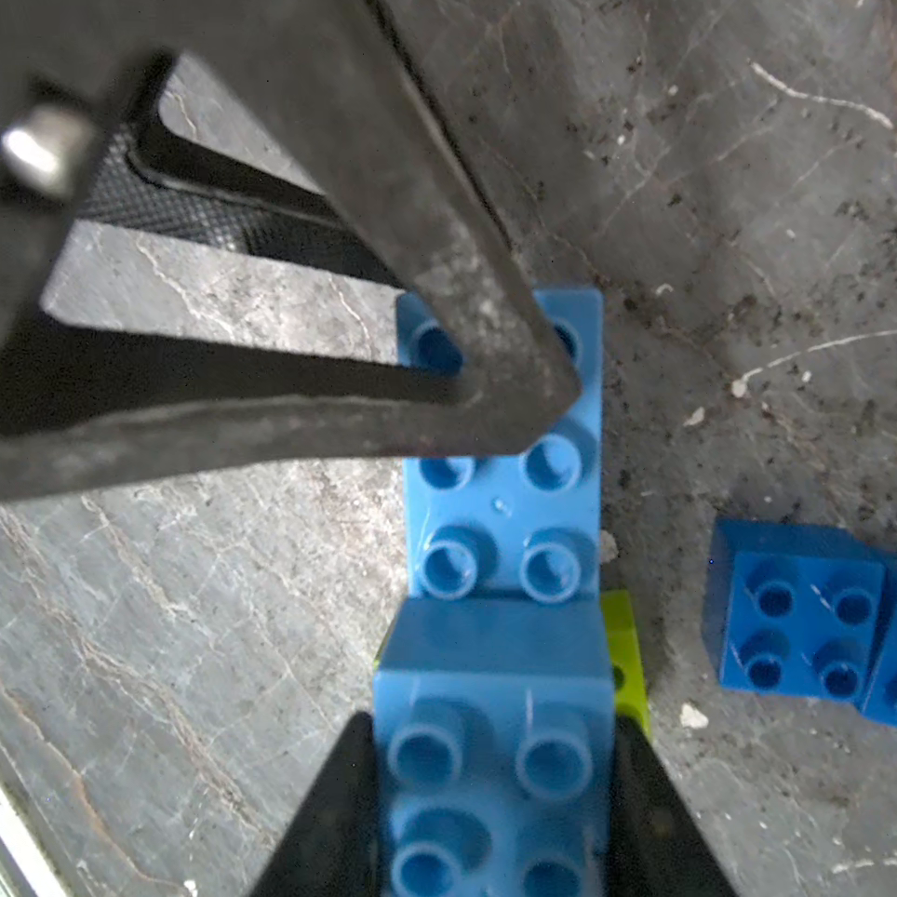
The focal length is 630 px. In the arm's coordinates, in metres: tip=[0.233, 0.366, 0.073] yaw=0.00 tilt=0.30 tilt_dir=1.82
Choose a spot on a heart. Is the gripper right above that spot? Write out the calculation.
Heart: pixel (502, 503)
Where the gripper would land: (509, 744)
Offset right in the picture ≈ -0.002 m
Offset up in the picture ≈ 0.034 m
Picture right, in the arm's axes = (cos(yaw), sin(yaw)) = (cos(0.00), sin(0.00)) = (1.000, 0.000)
Picture up, in the arm's axes = (-sin(yaw), cos(yaw)) = (0.000, 1.000)
Move = offset right · picture right + offset up · picture up = -0.002 · (1.000, 0.000) + 0.034 · (0.000, 1.000) = (-0.002, 0.034) m
Target = tip + move = (0.233, 0.366) + (-0.002, 0.034) = (0.231, 0.400) m
Distance to move = √((-0.002)² + 0.034²) = 0.034 m
Lined up (within 0.02 m)? 0.034 ≥ 0.02, so no
